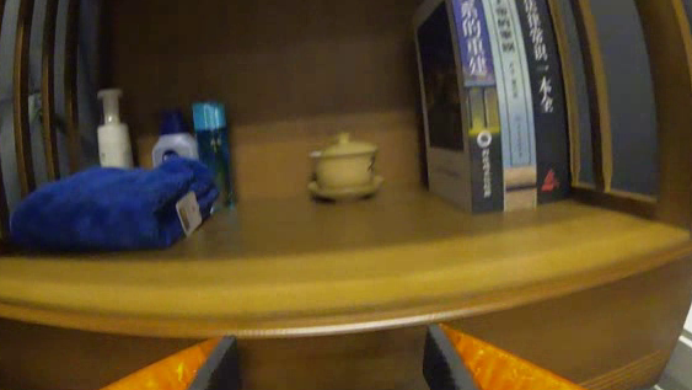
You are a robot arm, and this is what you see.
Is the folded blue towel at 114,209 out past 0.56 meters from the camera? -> No
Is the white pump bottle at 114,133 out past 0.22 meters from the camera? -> Yes
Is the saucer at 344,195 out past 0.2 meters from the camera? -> Yes
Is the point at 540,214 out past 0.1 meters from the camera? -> Yes
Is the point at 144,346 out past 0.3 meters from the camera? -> No
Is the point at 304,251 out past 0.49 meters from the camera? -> No
